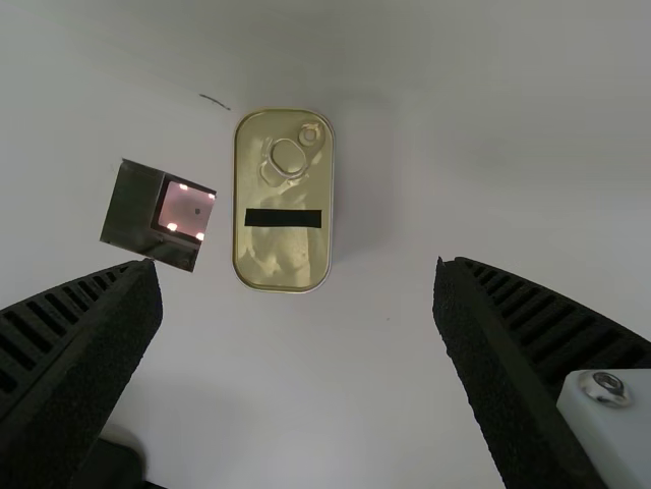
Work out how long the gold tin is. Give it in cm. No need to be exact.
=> ~10 cm
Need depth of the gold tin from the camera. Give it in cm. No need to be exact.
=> ~22 cm
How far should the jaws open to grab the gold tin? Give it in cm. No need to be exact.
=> ~5 cm
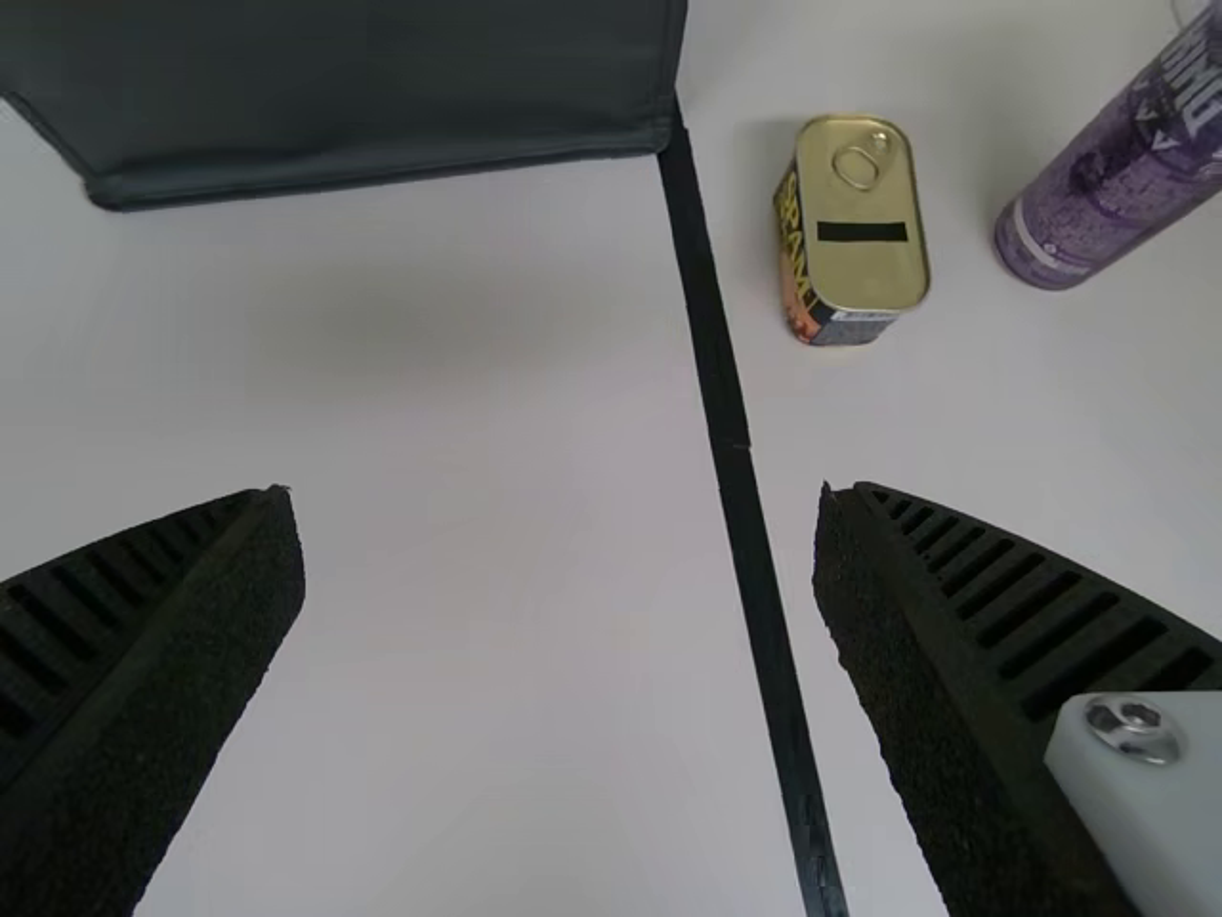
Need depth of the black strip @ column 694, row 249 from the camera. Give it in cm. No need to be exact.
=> ~39 cm
